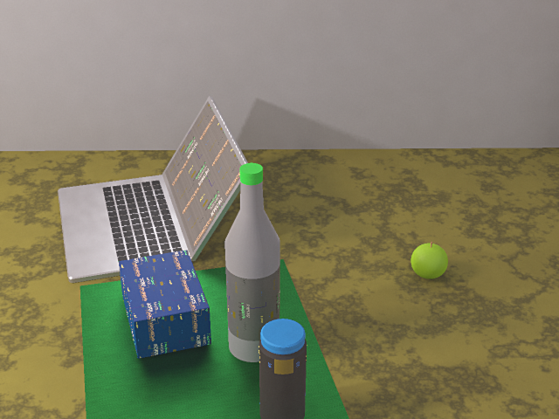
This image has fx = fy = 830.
Work out whether the box seen at column 164, row 304 or the laptop seen at column 154, row 204 is the more distant one.
laptop

How far does the jar seen at column 282, row 370 lie from the point of view of this shot in mm? Leave out the unit.
1041

I want to know how far the bottle seen at column 251, row 269 is from the camera. (Unit: mm) Leave out the unit.
1128

Could you tell me whether the box seen at column 164, row 304 would fit into a gap 200 mm wide?
yep

